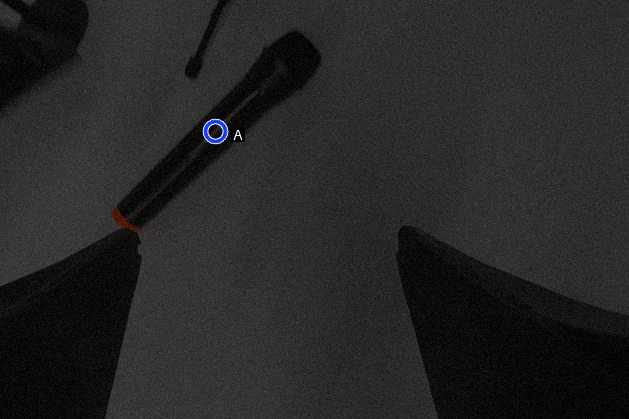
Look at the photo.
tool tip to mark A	260mm
